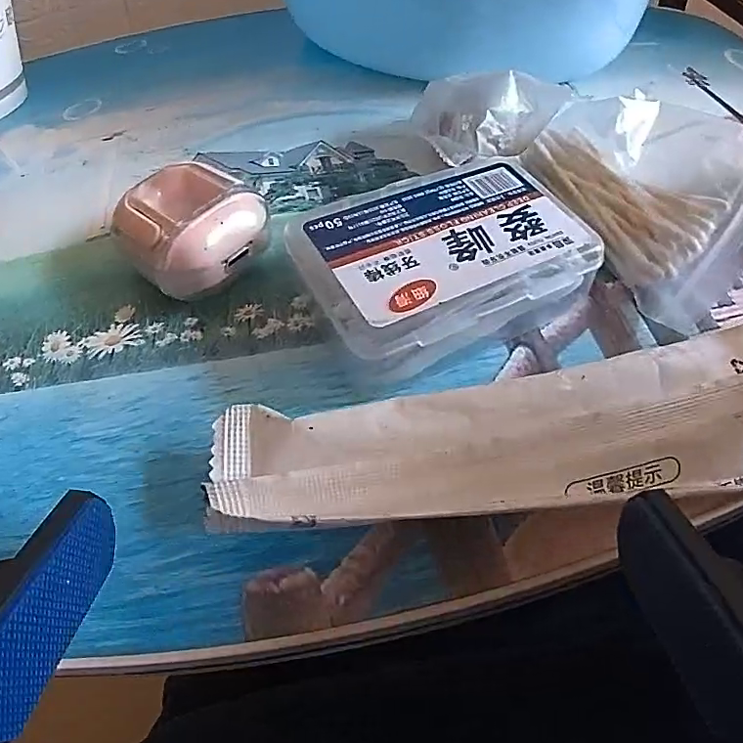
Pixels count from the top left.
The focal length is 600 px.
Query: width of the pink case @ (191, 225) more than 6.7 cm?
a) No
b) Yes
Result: a) No
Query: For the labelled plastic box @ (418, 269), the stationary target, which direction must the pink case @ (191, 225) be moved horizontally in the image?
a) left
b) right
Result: b) right
